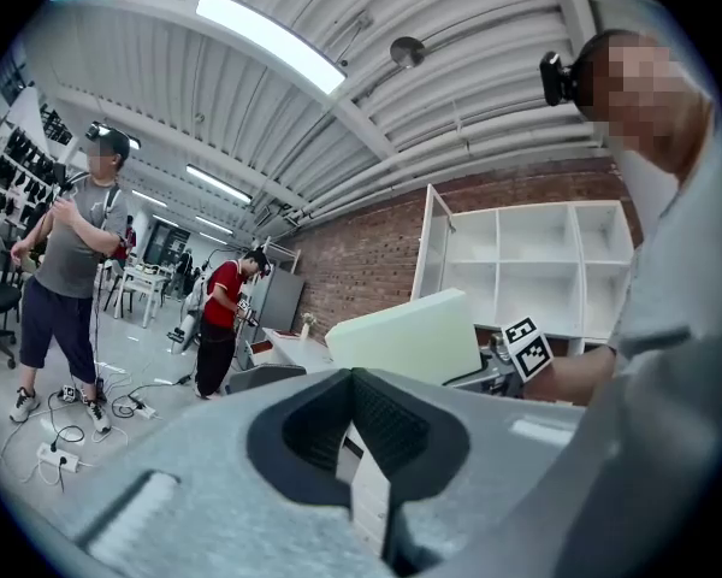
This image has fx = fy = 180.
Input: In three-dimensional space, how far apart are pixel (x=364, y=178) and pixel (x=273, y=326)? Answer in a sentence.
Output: The segment joining pixel (x=364, y=178) and pixel (x=273, y=326) has a length of 7.1 ft.
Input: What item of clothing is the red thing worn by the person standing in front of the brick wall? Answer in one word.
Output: Shirt
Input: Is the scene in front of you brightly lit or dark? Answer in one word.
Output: Bright
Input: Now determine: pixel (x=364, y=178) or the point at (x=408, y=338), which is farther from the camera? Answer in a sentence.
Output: As for pixel (x=364, y=178) and the point at (x=408, y=338), the farther away is pixel (x=364, y=178).
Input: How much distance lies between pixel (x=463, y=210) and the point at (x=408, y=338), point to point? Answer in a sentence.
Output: A straight line from pixel (x=463, y=210) to the point at (x=408, y=338) would be 4.7 ft long.
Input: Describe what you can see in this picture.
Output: Behind your gripper's jaws is a large room with a brick wall, a white shelving unit and a pale green block-like object, with several people wearing head-mounted devices standing around and cables on the floor.
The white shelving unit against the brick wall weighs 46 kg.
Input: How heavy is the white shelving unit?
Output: The white shelving unit weighs 46 kg.
